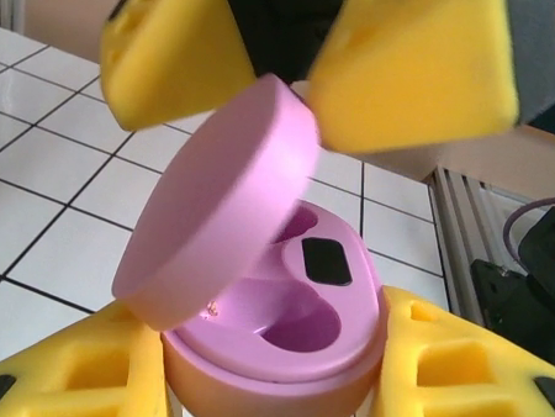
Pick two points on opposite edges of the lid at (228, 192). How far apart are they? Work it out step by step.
True size: about 3.9 cm
Edge pixels: (134, 313), (300, 101)
Size in pixels = sqrt((300 - 134)^2 + (313 - 101)^2) = 269 px
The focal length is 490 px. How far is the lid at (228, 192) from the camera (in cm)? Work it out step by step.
Depth = focal length * true size / size in pixels = 490 * 3.9 / 269 = 7.1 cm
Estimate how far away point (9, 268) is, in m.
0.398
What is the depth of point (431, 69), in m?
0.084
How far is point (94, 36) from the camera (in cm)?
77.7
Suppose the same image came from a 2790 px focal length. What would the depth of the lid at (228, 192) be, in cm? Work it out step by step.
Depth = focal length * true size / size in pixels = 2790 * 3.9 / 269 = 40.4 cm
